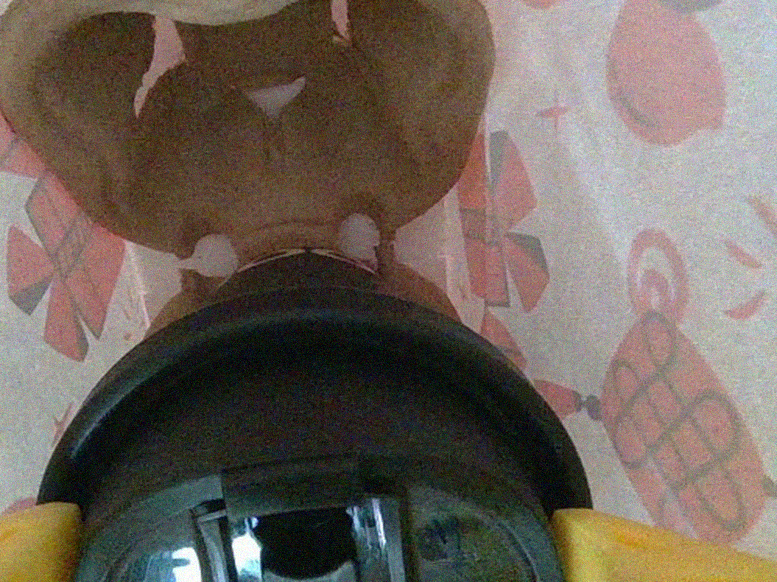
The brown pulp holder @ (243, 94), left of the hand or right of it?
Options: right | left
left
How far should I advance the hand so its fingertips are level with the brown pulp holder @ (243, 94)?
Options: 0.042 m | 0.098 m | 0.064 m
0.098 m
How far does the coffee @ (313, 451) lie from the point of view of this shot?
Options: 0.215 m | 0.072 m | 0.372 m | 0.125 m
0.072 m
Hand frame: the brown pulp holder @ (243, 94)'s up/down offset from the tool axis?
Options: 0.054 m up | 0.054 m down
0.054 m up
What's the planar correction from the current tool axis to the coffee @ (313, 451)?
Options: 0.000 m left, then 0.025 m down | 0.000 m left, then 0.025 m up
0.000 m left, then 0.025 m up
